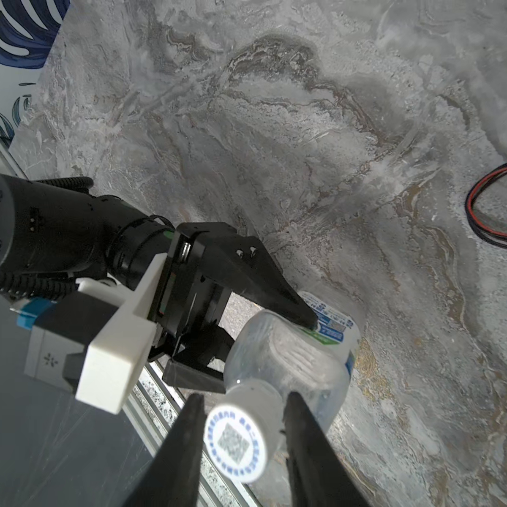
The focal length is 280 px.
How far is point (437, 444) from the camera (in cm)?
24.9
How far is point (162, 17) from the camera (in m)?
0.402
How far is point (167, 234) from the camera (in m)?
0.221
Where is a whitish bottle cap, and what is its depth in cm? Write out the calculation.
Location: (243, 425)
Endpoints: (212, 409), (277, 448)
Size in the image = √((277 − 212)² + (448 − 409)²) = 76 px
Actual size ≈ 2.7 cm
Depth = focal length × actual size ÷ size in the image = 280 × 2.7 ÷ 76 = 9.9 cm
